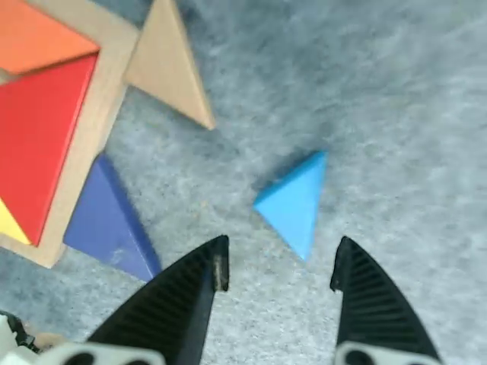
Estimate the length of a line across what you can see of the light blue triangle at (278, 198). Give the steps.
Real size ≈ 2.4 cm
Edges: (257, 195), (317, 206)
Apparent size = √((317 - 257)² + (206 - 195)²) = 61 px
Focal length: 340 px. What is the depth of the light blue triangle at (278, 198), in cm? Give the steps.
Depth = focal length × real size / apparent size = 340 × 2.4 / 61 = 13.4 cm
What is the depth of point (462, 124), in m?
0.12
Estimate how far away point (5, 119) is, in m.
0.13
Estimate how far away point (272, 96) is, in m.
0.12
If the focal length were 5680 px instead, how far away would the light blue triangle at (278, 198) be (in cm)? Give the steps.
Depth = focal length × real size / apparent size = 5680 × 2.4 / 61 = 223.5 cm
